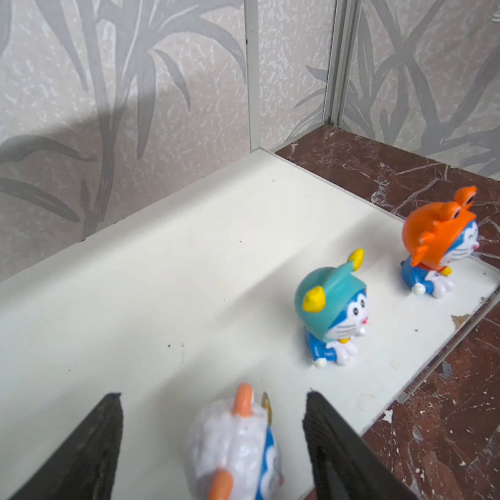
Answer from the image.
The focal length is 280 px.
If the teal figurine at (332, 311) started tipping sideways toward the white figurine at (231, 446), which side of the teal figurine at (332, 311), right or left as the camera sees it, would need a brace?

Left

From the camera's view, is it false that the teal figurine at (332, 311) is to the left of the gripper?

Yes

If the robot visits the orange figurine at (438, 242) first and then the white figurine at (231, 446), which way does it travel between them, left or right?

Left

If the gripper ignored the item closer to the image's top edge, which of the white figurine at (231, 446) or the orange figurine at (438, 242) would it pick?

The white figurine

